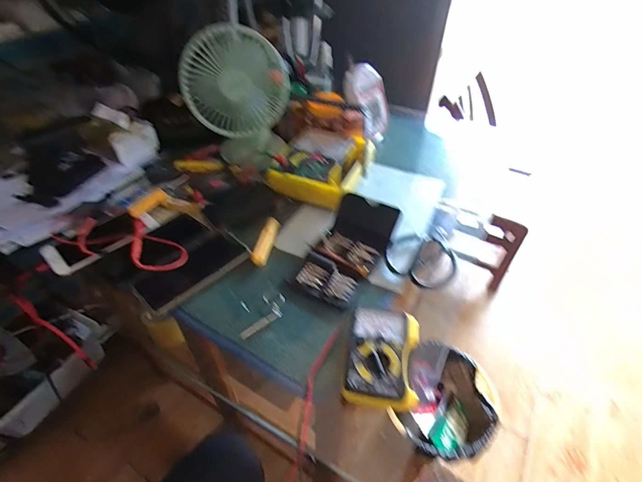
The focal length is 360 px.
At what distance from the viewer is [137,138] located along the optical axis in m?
0.68

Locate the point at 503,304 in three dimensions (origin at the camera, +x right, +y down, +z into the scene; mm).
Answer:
(673, 233, 1328)

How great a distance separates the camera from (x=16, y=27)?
2.189 ft

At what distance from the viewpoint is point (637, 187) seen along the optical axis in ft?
5.66

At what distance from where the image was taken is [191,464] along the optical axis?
520mm

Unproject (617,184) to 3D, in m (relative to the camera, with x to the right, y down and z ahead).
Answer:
(1.410, -0.268, 1.713)

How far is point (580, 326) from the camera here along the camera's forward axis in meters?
1.21

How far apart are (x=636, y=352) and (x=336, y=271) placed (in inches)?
46.18

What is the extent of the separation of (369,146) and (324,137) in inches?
4.43

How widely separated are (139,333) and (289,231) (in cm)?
72.4

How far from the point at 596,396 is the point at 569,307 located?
28.0 cm

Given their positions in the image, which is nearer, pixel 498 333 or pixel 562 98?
pixel 498 333

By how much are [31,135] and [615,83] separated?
7.276ft

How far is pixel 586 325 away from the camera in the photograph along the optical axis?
3.942 ft

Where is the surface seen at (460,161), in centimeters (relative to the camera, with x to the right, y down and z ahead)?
(54.3, -31.2, 140.3)

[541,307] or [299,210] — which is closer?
[299,210]

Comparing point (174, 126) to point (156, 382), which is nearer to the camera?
point (174, 126)

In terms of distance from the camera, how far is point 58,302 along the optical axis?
0.94m

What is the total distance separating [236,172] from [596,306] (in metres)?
1.26

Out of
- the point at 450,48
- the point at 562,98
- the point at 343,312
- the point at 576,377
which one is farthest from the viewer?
the point at 562,98

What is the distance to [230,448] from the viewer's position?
1.763ft

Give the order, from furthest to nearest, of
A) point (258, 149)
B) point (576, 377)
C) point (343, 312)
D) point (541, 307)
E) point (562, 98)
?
point (562, 98) > point (541, 307) > point (576, 377) > point (258, 149) > point (343, 312)

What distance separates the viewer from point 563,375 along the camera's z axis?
1171 millimetres
